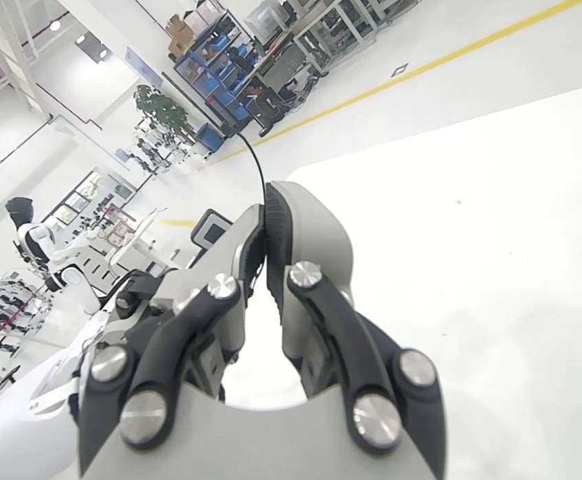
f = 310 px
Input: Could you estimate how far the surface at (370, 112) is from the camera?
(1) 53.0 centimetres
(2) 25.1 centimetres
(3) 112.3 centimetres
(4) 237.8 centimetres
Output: (4)
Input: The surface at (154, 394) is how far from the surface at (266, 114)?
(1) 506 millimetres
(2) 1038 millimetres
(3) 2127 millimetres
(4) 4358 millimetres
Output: (4)
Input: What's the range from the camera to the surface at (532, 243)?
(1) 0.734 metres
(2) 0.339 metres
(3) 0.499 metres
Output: (2)
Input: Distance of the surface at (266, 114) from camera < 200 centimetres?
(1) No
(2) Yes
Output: (1)
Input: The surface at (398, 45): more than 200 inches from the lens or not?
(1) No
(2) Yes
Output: (1)
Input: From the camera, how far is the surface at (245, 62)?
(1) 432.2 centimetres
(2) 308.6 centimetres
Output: (1)
